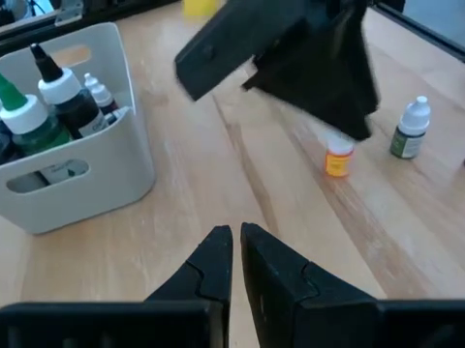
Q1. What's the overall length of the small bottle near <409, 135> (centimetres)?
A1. 4.8 cm.

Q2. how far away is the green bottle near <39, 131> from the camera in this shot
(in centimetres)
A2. 21.7 cm.

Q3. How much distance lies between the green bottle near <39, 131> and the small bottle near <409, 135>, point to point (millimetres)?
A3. 262 mm.

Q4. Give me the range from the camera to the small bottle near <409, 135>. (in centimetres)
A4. 22.3 cm.

